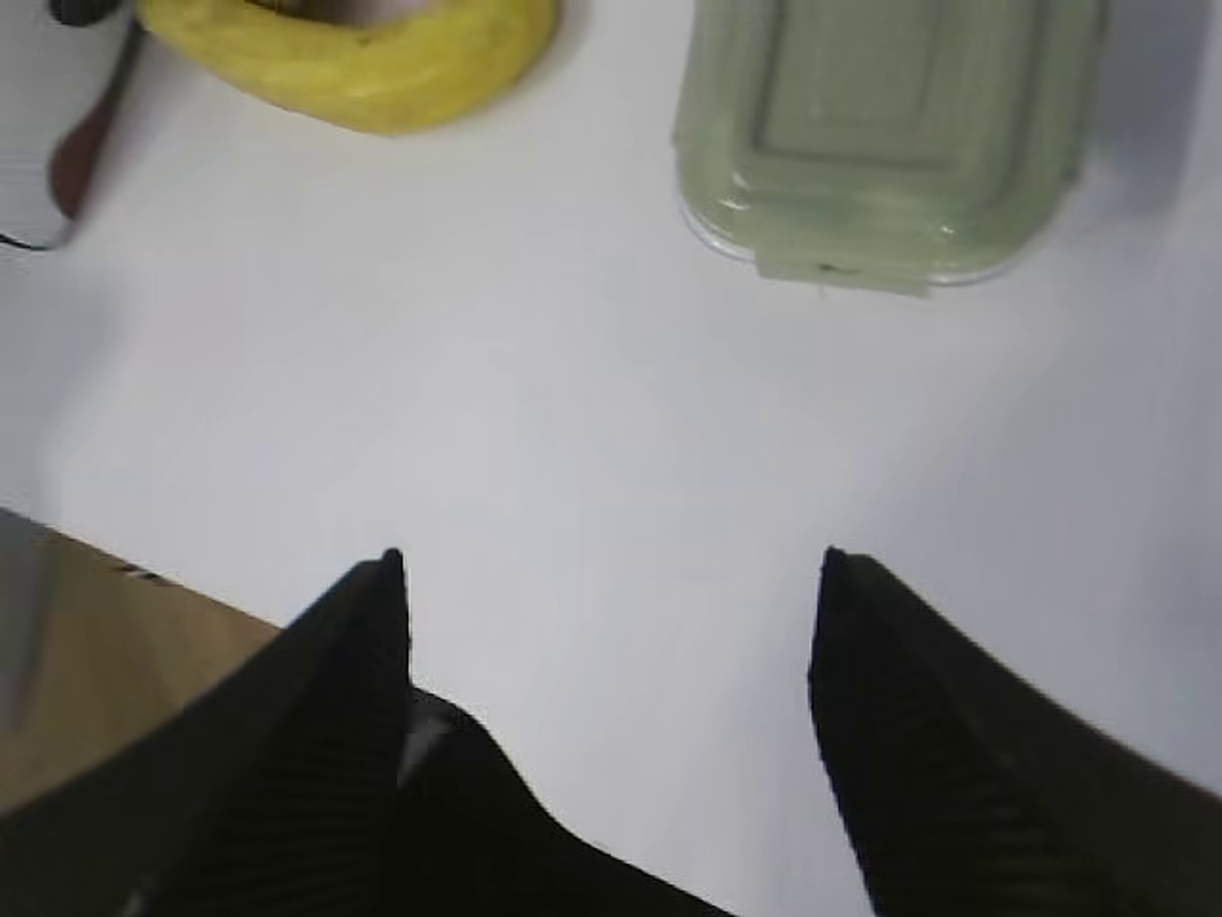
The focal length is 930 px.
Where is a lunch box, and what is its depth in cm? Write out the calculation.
Location: (888, 125)
Opposite edges: (676, 148), (1083, 148)
Size in pixels = 1083 - 676 = 407 px
Actual size: about 10.3 cm
Distance from the camera = focal length * actual size / size in pixels = 930 * 10.3 / 407 = 23.5 cm
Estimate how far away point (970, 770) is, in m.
0.07
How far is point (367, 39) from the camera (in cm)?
32.9
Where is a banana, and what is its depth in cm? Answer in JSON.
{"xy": [363, 58], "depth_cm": 32.8}
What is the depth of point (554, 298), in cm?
34.1
